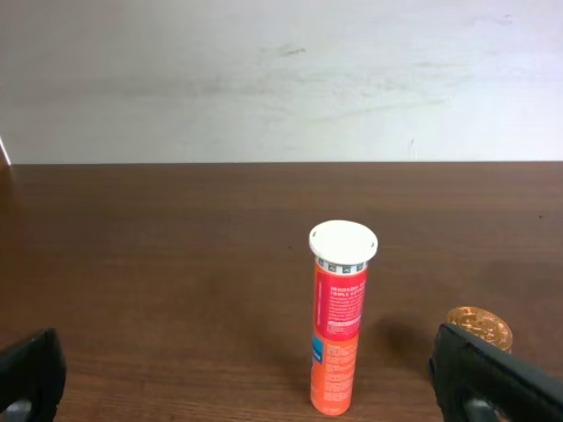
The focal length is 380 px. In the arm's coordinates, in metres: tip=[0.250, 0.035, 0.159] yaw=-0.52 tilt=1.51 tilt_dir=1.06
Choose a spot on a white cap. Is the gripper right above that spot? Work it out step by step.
White cap: pixel (341, 240)
Going straight down, the gripper lands: below the image
Offset right in the image: about 0.044 m
Offset up in the image: about 0.091 m
Image right, in the arm's axes = (cos(yaw), sin(yaw)) = (cos(-0.52), sin(-0.52)) = (0.868, -0.497)
Image up, in the arm's axes = (-sin(yaw), cos(yaw)) = (0.497, 0.868)
Move = offset right * image right + offset up * image up = 0.044 * (0.868, -0.497) + 0.091 * (0.497, 0.868) = (0.083, 0.057) m
Target = tip + move = (0.250, 0.035) + (0.083, 0.057) = (0.333, 0.092) m
Distance to move = sqrt(0.083^2 + 0.057^2) = 0.101 m
Lined up (within 0.02 m)? 0.101 >= 0.02, so no
